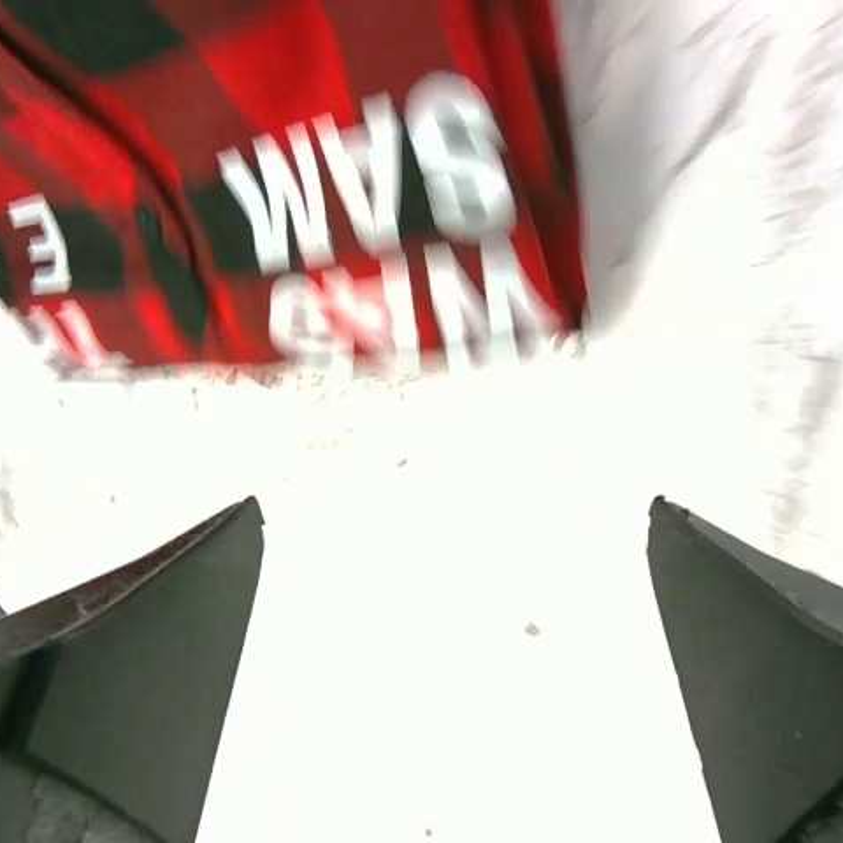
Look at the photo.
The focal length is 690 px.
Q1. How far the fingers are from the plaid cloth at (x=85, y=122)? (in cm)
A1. 18.5

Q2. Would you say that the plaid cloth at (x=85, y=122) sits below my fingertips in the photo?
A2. no

